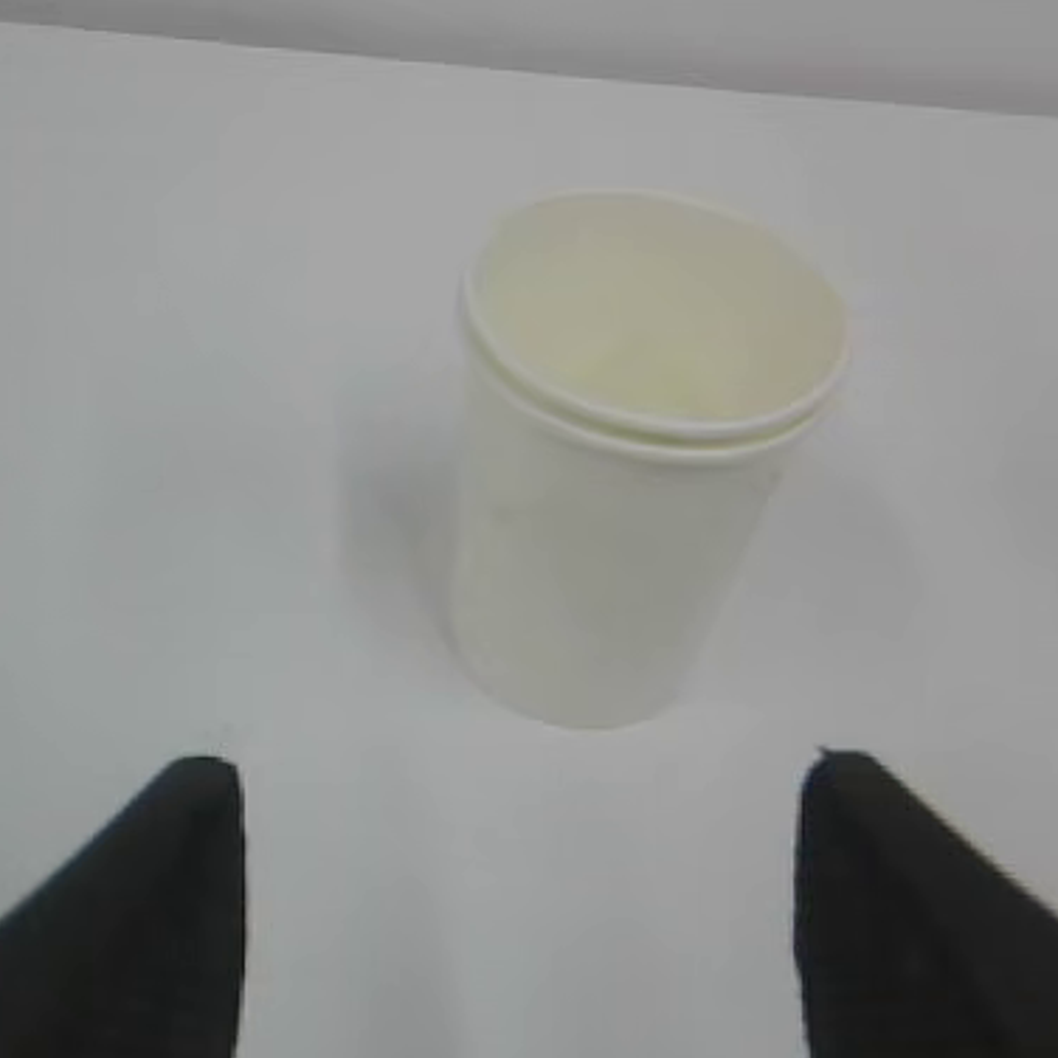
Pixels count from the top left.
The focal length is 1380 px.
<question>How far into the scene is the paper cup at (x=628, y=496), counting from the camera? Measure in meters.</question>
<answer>0.222 meters</answer>
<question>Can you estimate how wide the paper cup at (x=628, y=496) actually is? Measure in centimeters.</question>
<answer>5.7 centimeters</answer>
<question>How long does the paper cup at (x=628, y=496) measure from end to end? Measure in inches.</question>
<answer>4.0 inches</answer>
